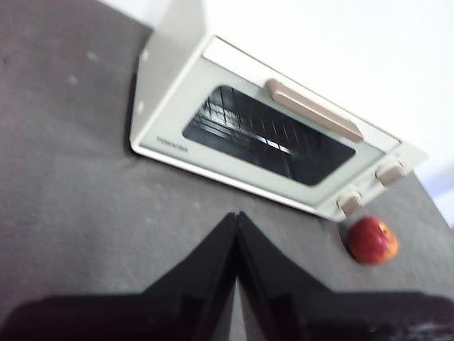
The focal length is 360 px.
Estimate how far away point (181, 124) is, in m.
0.40
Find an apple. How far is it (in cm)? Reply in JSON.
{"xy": [373, 245], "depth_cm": 56.6}
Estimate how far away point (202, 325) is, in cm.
7.1
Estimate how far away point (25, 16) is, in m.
0.49
